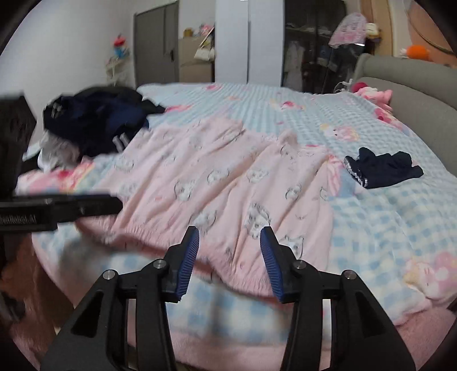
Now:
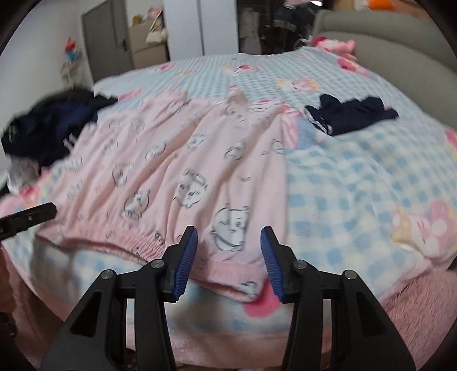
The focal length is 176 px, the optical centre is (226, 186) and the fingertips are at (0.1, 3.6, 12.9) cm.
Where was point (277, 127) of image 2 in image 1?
[324, 175]
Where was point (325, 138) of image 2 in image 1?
[362, 191]
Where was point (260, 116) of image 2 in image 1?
[312, 163]
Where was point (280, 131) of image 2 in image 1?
[326, 178]
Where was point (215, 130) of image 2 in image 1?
[273, 168]
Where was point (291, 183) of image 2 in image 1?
[335, 227]
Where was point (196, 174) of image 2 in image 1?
[262, 208]
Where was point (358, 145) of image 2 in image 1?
[387, 200]
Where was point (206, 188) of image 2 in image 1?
[270, 221]
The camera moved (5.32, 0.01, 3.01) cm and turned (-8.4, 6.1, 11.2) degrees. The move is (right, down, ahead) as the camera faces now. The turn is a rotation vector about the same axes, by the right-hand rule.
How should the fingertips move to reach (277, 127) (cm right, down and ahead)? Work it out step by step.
Match in image 1: (324, 175)
Lens distortion: too large to triangulate
Depth ≈ 26.1 cm
Right of the camera ≈ 8.0 cm
Down from the camera ≈ -9.3 cm
Offset = (right, down, depth) − fingertips = (8.0, -9.3, 26.1) − (0.1, 3.6, 12.9) = (7.9, -12.9, 13.2) cm
Between the fingers? no
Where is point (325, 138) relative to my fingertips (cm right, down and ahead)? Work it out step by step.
Match in image 1: (362, 191)
Lens distortion: too large to triangulate
Depth ≈ 22.3 cm
Right of the camera ≈ 14.5 cm
Down from the camera ≈ -7.0 cm
Offset = (right, down, depth) − fingertips = (14.5, -7.0, 22.3) − (0.1, 3.6, 12.9) = (14.4, -10.6, 9.4) cm
Between the fingers? no
